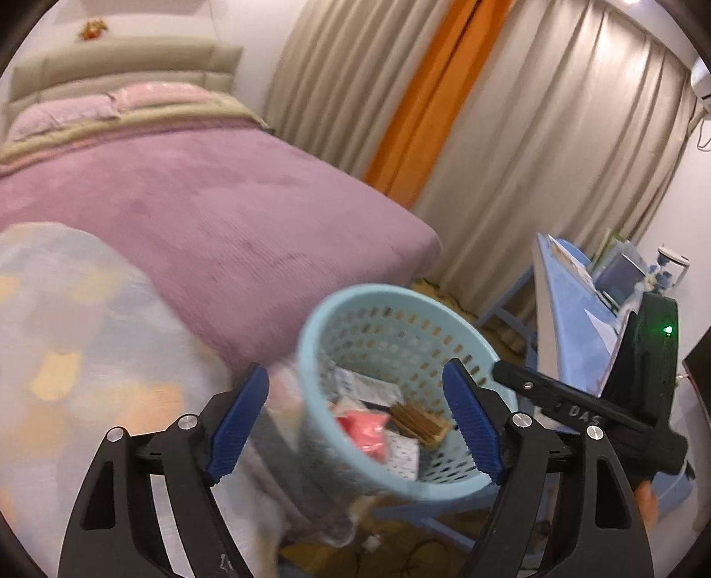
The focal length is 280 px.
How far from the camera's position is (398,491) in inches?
6.34

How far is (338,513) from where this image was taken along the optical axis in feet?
1.04

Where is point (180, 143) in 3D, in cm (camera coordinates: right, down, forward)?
(-79.4, -66.4, 95.6)

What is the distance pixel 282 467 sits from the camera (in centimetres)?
34.2

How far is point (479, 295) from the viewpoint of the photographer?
1655 mm

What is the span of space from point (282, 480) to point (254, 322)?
10.42 inches

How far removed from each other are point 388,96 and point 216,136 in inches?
41.81

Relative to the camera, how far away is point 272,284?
20.83 inches

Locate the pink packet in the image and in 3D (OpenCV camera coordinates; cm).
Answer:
[363, 427], at (0.8, 14.2, 26.1)

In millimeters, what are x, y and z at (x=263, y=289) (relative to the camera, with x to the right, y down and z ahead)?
(-175, 0, 509)

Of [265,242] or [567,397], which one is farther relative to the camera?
[265,242]

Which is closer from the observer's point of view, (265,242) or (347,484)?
(347,484)

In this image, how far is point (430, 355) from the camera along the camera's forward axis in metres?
0.40

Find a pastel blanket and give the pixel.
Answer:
(62, 332)

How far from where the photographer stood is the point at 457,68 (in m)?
1.20

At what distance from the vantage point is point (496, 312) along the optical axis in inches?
62.05

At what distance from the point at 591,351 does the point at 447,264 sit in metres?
1.32

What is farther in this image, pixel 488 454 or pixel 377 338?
pixel 377 338

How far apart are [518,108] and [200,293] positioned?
1689 millimetres
